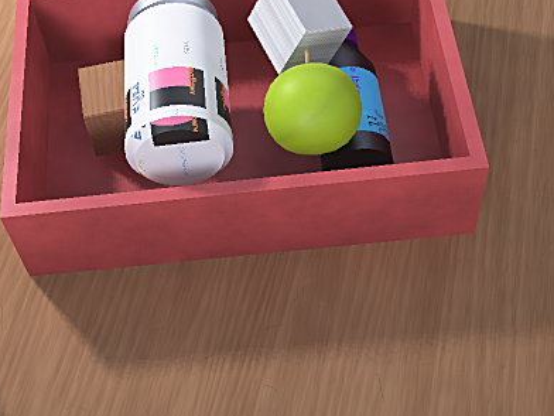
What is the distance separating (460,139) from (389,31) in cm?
16.2

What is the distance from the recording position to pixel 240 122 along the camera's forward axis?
2.385 feet

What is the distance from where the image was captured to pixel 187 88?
0.608 metres

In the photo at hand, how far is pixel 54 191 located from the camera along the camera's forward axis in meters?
0.701

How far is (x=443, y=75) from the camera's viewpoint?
670mm

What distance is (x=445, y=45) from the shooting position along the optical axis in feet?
2.172

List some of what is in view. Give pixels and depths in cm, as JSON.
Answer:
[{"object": "jar", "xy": [175, 88], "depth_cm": 60.7}]

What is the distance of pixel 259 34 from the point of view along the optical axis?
68.2cm

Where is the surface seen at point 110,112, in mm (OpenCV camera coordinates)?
(-115, -66, 679)

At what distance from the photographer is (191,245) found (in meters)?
0.652

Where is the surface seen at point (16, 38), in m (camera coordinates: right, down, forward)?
(-0.185, -0.120, 0.687)

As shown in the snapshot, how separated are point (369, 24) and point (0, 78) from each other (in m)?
0.292

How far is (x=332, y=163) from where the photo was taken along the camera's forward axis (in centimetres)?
66.1
